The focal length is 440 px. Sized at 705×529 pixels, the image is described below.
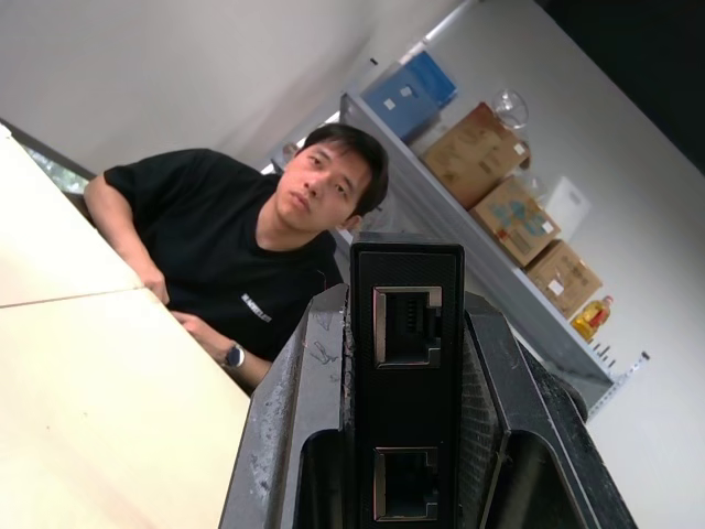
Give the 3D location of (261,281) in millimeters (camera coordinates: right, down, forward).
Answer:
(-188, 33, 900)

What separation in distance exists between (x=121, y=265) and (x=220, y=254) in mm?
293

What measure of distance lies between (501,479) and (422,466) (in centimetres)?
1.6

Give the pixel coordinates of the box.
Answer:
(566, 277)

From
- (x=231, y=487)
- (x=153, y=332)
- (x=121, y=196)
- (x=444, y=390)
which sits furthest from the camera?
(x=121, y=196)

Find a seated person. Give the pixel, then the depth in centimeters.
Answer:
(220, 266), 87.6 centimeters

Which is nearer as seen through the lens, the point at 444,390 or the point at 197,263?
the point at 444,390

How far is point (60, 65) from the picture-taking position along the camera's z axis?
0.902 m

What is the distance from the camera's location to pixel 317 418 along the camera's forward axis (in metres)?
0.061

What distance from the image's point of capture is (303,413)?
61mm

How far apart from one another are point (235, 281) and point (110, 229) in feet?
0.812

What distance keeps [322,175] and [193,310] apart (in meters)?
0.367

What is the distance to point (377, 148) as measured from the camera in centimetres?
84.5

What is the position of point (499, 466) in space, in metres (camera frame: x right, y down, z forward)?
(0.021, 0.029, 0.063)

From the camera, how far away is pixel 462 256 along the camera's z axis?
7.9cm

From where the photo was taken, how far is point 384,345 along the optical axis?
0.250 feet

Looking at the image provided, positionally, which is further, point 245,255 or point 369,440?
point 245,255

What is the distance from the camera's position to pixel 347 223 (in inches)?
35.71

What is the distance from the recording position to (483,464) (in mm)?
65
